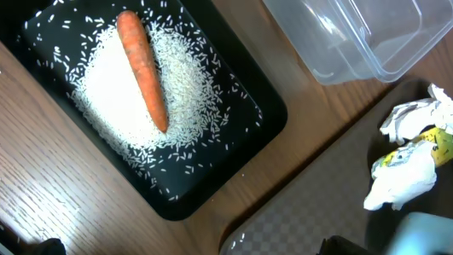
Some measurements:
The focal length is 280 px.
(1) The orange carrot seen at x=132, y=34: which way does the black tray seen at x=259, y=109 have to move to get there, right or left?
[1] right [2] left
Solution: 2
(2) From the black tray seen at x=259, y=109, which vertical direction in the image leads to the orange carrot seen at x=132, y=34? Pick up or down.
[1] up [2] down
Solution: 1
